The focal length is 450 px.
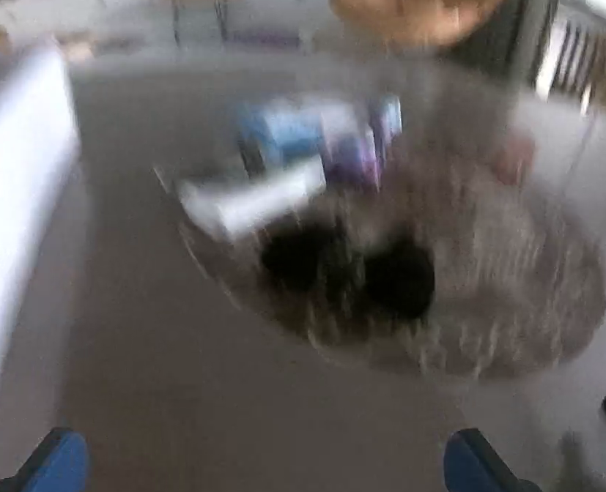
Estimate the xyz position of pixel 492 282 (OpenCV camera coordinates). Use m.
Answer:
(0.138, 0.024, 0.307)

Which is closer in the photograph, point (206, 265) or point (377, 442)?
point (377, 442)

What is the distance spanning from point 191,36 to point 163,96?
226.6 centimetres

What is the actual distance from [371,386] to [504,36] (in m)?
3.177

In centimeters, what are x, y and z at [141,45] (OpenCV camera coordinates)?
(-87.6, -117.0, 227.0)

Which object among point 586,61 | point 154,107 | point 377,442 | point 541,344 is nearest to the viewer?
point 377,442

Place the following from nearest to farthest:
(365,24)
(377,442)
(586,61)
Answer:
(377,442), (365,24), (586,61)

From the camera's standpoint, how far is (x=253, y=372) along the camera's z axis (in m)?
0.232

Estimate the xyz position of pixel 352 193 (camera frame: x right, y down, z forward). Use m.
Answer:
(0.041, -0.043, 0.370)

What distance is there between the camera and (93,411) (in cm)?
20.1

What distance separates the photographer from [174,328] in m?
0.248

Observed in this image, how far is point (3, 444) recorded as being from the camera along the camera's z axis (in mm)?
176

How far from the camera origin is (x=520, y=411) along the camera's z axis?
22.8 cm

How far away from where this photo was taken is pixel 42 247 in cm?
28.7

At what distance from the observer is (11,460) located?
17.1 centimetres

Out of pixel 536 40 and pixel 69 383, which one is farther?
pixel 536 40

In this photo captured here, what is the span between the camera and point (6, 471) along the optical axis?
0.166 m

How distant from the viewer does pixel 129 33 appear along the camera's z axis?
92.19 inches

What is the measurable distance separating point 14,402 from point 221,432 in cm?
11.7

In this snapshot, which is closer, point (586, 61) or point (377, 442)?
point (377, 442)

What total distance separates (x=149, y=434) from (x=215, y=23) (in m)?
2.672

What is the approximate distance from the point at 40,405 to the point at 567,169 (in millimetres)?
574

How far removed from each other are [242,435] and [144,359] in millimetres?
70
